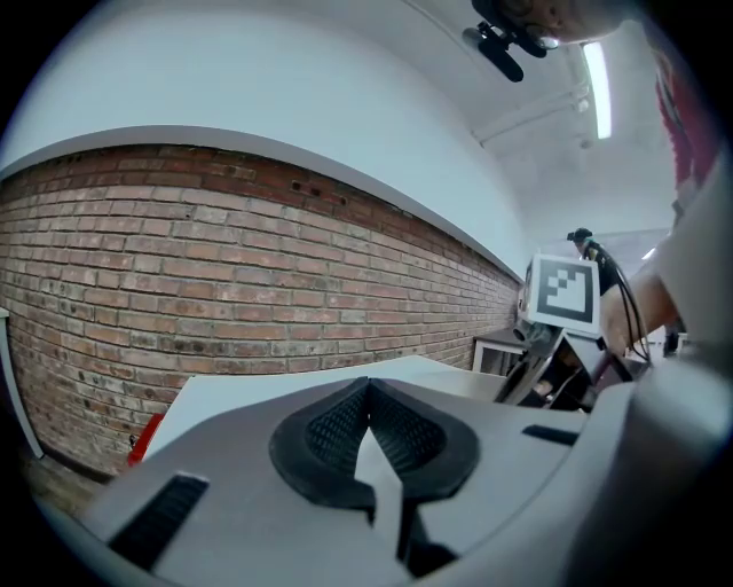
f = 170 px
- Tell me the distance between the camera and pixel (496, 159).
- The depth is 69.3 inches.
- Distance, pixel (433, 259) to pixel (496, 159)?
- Best guess: 93.0 inches.
- Tell me how far into the scene pixel (258, 314) sits, measured from the camera.
- Close to 20.2 inches.
